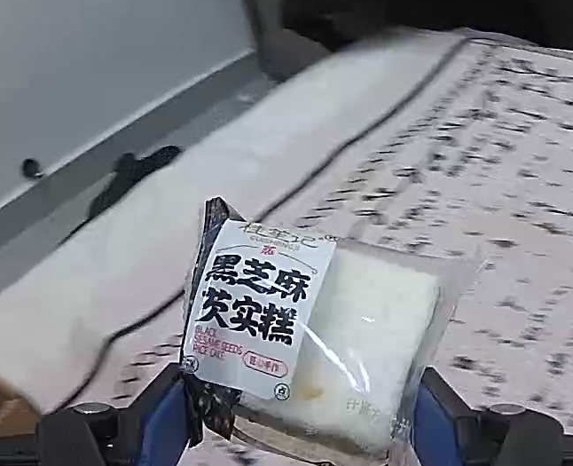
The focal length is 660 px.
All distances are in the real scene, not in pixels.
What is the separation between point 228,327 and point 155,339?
23.1 cm

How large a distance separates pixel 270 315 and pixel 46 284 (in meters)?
0.323

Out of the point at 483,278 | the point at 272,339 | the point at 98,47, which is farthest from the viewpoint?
the point at 98,47

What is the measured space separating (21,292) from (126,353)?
11.9 cm

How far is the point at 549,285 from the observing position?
0.306 m

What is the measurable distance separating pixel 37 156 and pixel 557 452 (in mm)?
1382

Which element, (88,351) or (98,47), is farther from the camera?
(98,47)

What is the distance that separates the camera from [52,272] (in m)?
0.423

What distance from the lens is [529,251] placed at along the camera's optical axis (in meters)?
0.327

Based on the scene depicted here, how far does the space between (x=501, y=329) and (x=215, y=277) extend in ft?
0.653

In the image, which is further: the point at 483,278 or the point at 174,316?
the point at 174,316

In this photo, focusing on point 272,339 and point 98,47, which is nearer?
point 272,339

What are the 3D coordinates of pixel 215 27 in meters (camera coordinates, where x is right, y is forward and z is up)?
(-0.171, 1.519, 0.489)

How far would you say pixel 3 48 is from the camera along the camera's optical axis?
119.6cm

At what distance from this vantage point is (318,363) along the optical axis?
12.9 cm

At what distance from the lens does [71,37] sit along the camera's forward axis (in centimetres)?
128.6

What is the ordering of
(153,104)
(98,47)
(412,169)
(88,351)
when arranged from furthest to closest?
(153,104), (98,47), (412,169), (88,351)

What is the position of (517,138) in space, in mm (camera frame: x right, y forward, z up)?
(147, 401, 60)

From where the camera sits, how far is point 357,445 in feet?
0.407

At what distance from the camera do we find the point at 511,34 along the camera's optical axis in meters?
0.490

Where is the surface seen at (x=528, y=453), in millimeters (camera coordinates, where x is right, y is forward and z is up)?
(32, 82, -30)

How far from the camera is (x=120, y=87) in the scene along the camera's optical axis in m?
1.408

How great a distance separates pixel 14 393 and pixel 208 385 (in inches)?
5.00
